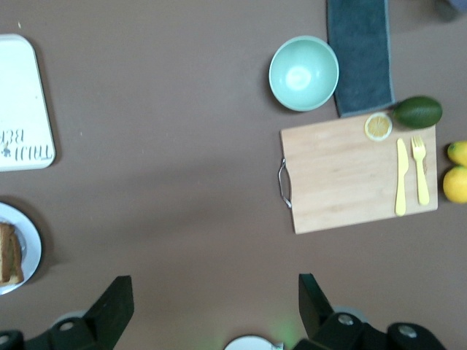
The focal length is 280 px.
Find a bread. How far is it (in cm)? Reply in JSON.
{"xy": [13, 251], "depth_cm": 61.7}
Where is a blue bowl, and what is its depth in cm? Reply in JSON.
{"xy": [303, 69], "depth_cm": 57.2}
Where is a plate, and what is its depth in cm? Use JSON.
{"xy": [26, 232], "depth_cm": 62.3}
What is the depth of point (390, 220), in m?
0.644
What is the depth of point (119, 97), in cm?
58.6
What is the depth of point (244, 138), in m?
0.607
